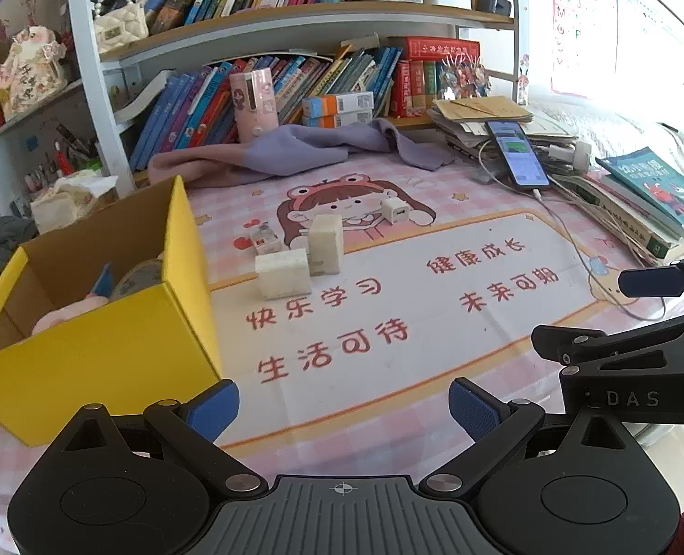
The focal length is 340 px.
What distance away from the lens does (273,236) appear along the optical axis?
41.3cm

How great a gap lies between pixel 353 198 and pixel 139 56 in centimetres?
59.6

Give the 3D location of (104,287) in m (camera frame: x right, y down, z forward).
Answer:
(-0.269, 0.007, 0.321)

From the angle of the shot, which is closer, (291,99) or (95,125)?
(95,125)

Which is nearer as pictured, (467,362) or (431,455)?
(431,455)

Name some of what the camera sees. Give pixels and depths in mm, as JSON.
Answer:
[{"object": "small white plug", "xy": [395, 211], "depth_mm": 431}, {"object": "small pink-and-white adapter", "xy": [264, 240], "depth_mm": 408}, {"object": "yellow cardboard box", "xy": [113, 350], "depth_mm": 191}, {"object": "purple cloth", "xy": [297, 152], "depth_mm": 584}]

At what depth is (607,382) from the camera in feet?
0.271

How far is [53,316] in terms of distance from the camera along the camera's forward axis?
0.240 metres

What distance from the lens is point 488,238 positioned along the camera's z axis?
407 mm

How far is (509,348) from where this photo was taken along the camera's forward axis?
0.273 m

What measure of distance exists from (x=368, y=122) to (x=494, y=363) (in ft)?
2.014

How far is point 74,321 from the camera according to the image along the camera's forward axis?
0.167 metres

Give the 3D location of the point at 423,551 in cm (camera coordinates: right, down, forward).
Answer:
(1.3, 4.2, 3.9)

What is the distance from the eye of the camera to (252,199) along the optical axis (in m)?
0.543

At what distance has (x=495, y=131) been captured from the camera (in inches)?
21.21

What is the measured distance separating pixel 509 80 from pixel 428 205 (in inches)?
21.86

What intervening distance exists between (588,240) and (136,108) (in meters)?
0.832

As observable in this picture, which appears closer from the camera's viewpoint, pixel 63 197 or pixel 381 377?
pixel 381 377
